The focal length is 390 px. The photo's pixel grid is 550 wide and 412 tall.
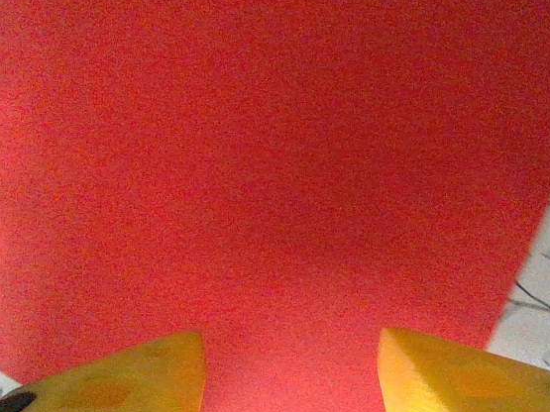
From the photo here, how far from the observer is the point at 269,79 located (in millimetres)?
110

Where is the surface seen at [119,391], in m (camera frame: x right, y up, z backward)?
(-0.028, -0.034, -0.071)

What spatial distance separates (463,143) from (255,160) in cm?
5.7

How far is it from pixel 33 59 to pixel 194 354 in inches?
4.99

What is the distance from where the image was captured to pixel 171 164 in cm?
12.8

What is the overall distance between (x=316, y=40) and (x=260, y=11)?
1.9 cm

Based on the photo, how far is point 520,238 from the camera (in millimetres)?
92

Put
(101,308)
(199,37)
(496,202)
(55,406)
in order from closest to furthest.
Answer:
(55,406)
(496,202)
(199,37)
(101,308)

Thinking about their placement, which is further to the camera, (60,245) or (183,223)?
(60,245)

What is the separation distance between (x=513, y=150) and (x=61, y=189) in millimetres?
151

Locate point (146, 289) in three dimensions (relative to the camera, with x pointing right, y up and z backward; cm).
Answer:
(-4.7, -3.0, -14.2)

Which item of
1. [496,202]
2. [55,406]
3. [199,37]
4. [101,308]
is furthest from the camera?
[101,308]

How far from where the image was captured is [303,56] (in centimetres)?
10.5

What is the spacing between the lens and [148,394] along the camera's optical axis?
0.209 ft

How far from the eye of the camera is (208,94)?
0.389 ft

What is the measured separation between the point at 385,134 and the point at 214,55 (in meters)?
0.056

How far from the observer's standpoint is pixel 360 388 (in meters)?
0.116

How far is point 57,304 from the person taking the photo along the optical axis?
16.2 cm

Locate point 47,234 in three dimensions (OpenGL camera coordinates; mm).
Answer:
(-91, -11, -157)

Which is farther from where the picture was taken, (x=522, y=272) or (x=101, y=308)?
(x=101, y=308)

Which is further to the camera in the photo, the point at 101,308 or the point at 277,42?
the point at 101,308

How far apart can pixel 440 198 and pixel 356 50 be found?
0.146 ft

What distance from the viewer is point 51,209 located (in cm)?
15.4
